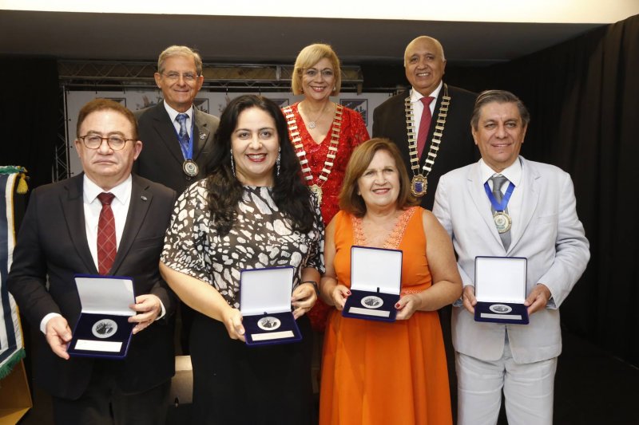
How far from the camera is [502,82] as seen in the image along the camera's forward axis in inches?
284

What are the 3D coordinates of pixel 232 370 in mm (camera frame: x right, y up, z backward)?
(-316, -571, -1979)

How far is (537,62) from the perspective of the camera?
631 cm

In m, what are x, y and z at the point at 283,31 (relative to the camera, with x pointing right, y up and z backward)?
(-0.34, 1.76, -5.32)

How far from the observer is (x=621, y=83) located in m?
4.71

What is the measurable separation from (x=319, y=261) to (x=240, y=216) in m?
0.46

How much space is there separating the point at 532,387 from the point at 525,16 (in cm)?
348

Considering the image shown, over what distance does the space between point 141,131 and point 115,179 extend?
108 cm

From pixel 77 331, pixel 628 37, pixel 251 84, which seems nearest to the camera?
pixel 77 331

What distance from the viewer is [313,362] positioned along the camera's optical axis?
4.31 metres

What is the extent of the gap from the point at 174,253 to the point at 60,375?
558 mm

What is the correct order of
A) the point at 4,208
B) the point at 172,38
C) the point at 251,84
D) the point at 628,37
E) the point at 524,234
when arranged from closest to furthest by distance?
the point at 524,234
the point at 4,208
the point at 628,37
the point at 172,38
the point at 251,84

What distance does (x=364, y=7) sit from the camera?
4371 millimetres

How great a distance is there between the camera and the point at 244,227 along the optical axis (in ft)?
6.49

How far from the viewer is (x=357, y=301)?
2.02m

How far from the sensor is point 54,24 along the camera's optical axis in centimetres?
498

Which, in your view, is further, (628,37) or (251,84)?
(251,84)

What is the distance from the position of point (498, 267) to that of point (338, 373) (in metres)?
0.76

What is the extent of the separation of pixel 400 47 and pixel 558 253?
454cm

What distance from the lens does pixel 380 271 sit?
204 cm

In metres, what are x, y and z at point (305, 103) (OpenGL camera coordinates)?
(-0.08, 0.64, -3.19)

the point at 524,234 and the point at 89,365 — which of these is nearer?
the point at 89,365
